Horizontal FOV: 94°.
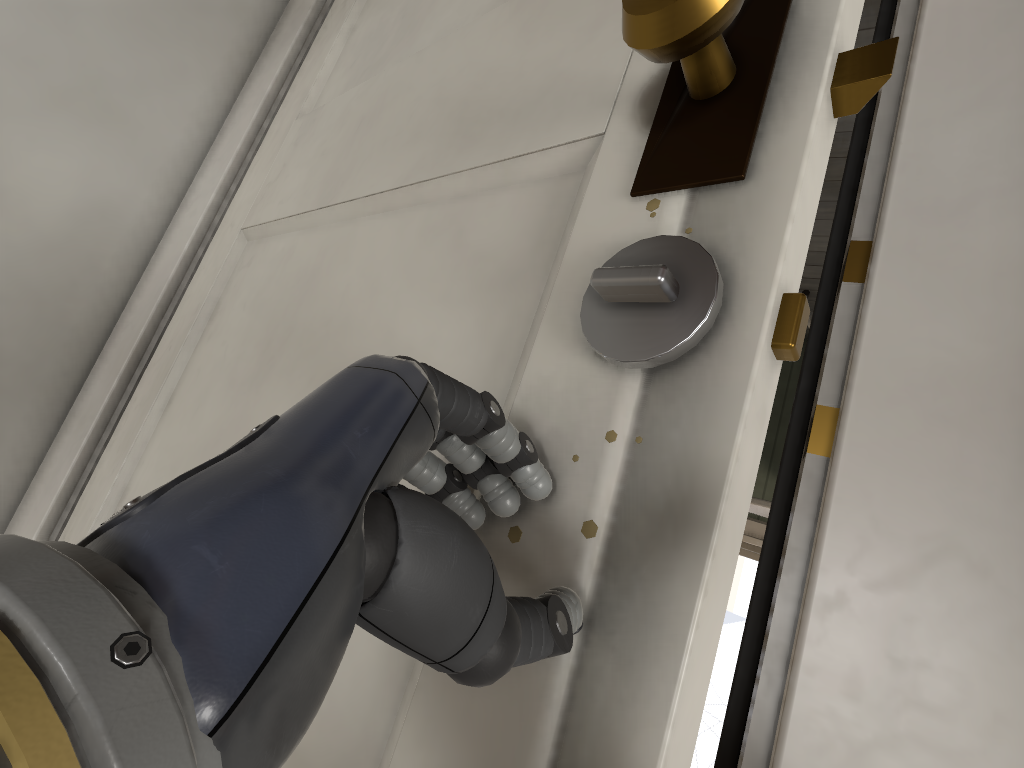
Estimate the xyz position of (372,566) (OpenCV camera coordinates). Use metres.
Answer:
(-0.026, 0.035, 0.090)

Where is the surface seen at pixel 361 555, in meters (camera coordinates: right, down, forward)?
(-0.027, 0.031, 0.085)

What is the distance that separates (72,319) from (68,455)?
193 millimetres

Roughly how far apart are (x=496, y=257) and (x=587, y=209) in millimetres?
72

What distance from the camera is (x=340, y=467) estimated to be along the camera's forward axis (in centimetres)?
9.1

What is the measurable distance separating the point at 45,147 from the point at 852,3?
2.875 ft

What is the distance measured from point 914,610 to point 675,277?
21.0 cm

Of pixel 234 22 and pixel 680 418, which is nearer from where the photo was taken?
pixel 680 418

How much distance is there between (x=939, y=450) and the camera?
0.254m

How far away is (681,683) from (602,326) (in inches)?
5.35

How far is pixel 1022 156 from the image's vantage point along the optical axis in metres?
0.282

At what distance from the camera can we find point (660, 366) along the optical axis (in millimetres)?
196

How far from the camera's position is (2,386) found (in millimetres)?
629

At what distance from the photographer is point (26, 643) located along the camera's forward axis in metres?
0.049

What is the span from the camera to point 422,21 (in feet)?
1.788

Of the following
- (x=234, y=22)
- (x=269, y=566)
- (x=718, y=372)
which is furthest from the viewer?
(x=234, y=22)

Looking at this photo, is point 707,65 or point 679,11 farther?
point 707,65

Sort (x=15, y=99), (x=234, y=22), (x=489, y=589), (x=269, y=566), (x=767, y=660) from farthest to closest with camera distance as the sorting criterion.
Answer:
(x=234, y=22), (x=15, y=99), (x=767, y=660), (x=489, y=589), (x=269, y=566)

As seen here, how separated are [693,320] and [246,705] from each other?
17.6 cm

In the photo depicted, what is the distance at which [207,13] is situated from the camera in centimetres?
74.4

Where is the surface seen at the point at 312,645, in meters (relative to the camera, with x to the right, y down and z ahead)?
(-0.030, 0.039, 0.071)

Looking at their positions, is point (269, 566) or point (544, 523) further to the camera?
point (544, 523)

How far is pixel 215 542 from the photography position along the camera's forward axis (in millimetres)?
68
